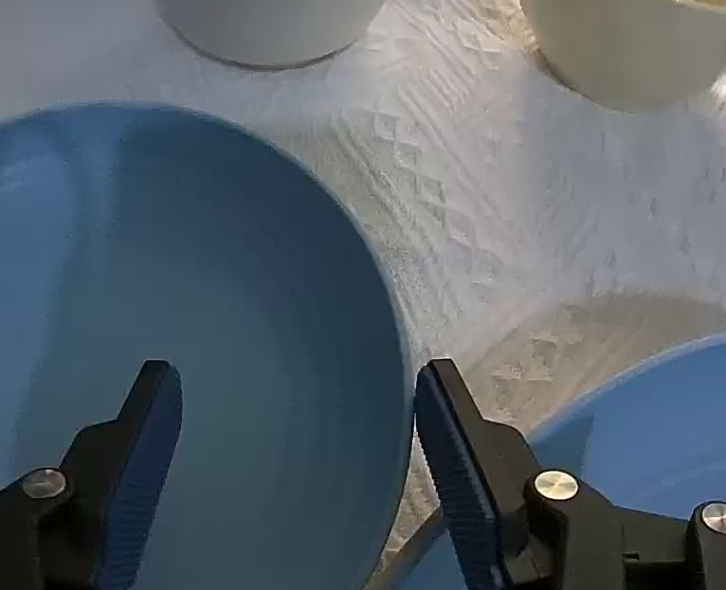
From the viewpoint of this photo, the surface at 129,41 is 9.2 inches away.
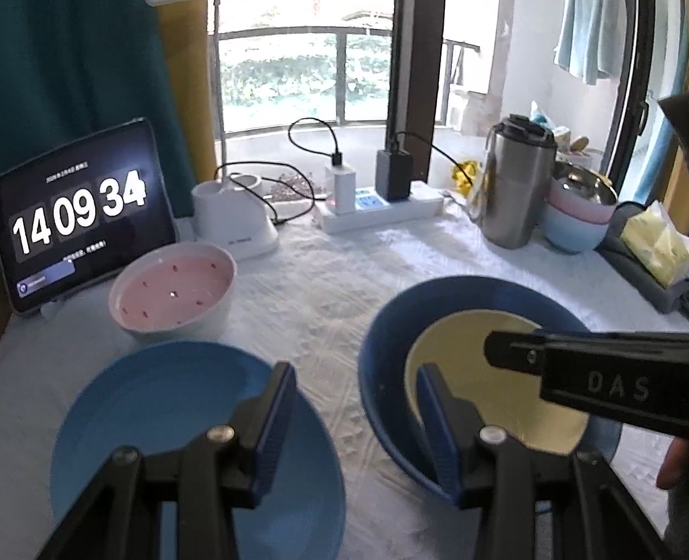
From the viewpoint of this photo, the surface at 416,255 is 15.5 inches away.
